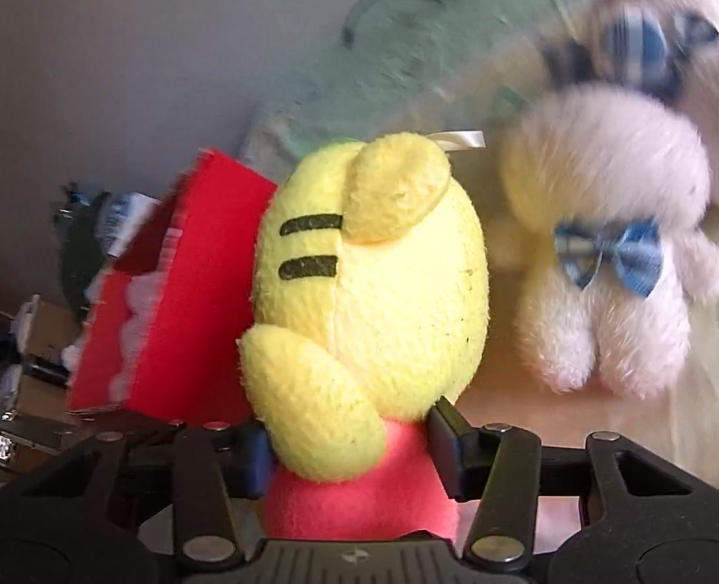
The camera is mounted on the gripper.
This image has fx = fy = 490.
Tell me how far into the scene the spot at (x=438, y=102) sits, measured from the camera. (Unit: cm) Round it. Reply in plain English.

The camera is 36 centimetres from the spot at (x=438, y=102).

Tell me which of the spot at (x=546, y=282) and the spot at (x=138, y=95) sits nearer to the lens. Reply in plain English.

It's the spot at (x=546, y=282).

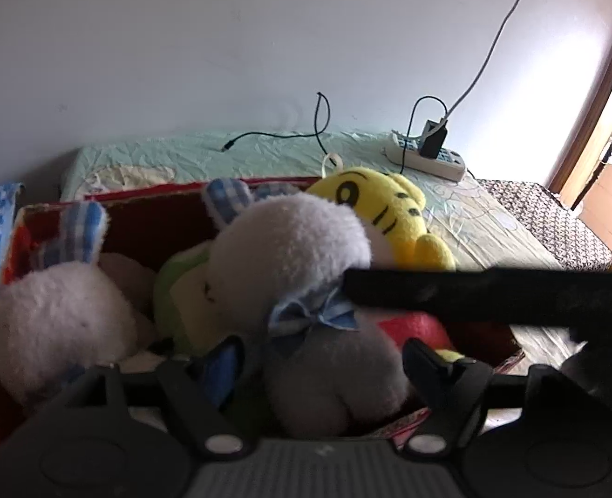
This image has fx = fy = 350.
Tell me how far into the scene the spot at (x=597, y=134) sits, measured from the camera. (Unit: cm) Round it. Reply in plain English.

The camera is 104 centimetres from the spot at (x=597, y=134).

Tell me which of the spot at (x=99, y=40) and the spot at (x=308, y=102) sits nearer to the lens. Reply in plain English.

It's the spot at (x=99, y=40).

